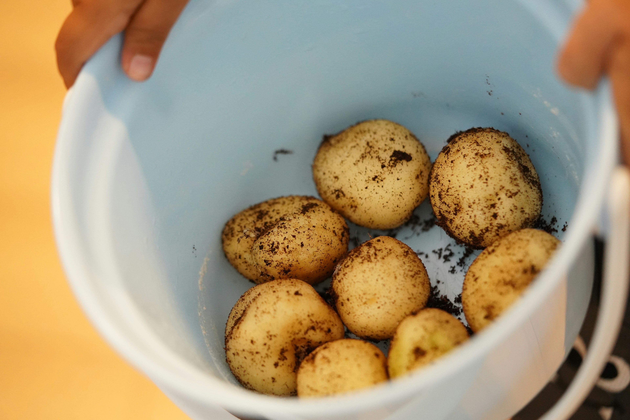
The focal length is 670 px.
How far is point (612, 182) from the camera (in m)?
0.201
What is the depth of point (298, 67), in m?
0.329
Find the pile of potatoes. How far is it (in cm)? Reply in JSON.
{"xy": [378, 266], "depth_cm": 29.4}
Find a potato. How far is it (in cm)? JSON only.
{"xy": [300, 243], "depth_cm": 31.4}
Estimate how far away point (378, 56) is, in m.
0.331
